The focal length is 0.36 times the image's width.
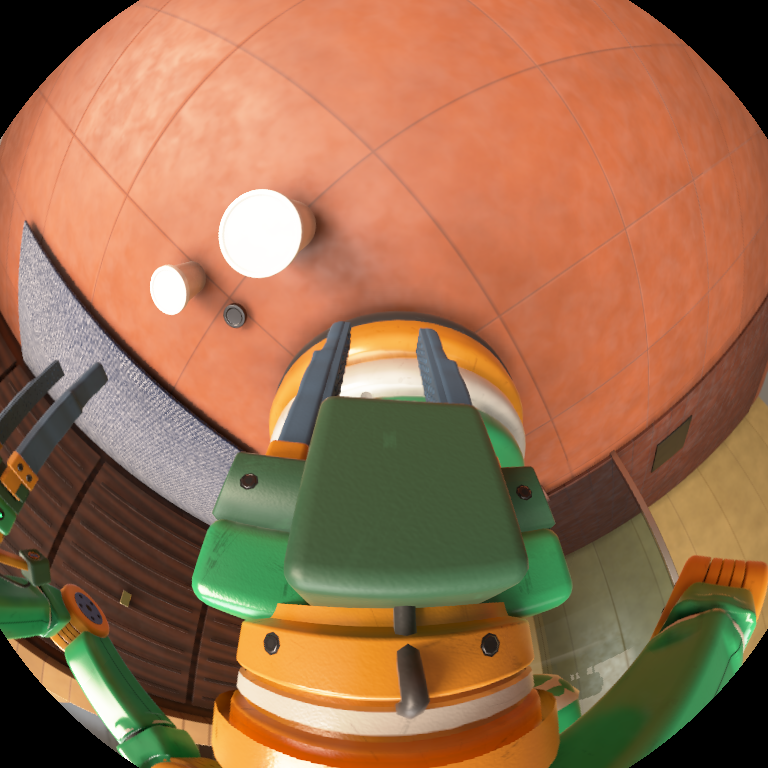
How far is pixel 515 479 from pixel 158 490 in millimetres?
1121

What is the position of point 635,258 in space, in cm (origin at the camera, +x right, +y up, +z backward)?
(45.6, 22.8, -31.0)

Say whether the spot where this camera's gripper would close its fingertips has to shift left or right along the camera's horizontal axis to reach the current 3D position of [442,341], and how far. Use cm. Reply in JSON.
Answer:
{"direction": "right", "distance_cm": 6.8}

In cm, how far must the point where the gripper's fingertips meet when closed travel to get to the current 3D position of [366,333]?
15.6

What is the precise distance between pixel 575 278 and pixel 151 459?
3.627 feet

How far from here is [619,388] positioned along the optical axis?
1.584 ft

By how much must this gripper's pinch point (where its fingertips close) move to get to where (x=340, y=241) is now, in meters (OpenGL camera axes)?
(-0.058, 0.162, -0.165)

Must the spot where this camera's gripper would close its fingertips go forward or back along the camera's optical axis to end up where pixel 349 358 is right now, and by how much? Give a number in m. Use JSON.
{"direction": "forward", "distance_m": 0.146}

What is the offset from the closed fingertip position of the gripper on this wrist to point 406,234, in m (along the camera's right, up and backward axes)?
(0.030, 0.170, -0.161)

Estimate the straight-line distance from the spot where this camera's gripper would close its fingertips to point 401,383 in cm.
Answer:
11.3

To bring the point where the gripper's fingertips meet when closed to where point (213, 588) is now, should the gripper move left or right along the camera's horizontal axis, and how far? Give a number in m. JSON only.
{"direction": "left", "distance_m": 0.032}

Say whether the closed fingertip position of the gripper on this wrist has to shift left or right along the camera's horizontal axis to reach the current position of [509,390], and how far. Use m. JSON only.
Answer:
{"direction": "right", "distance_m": 0.169}

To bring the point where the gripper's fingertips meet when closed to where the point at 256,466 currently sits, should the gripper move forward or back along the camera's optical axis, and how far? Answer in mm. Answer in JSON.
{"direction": "back", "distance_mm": 106}

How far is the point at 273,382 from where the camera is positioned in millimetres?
465

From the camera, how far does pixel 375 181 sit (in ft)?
0.93

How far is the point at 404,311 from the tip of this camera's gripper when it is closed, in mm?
205

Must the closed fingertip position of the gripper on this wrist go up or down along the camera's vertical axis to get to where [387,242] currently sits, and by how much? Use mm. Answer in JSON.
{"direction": "up", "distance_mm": 160}

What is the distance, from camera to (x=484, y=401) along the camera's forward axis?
28.8cm

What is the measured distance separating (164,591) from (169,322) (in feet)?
2.87

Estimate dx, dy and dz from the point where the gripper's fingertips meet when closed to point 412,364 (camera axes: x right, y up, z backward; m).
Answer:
(0.030, -0.008, -0.119)
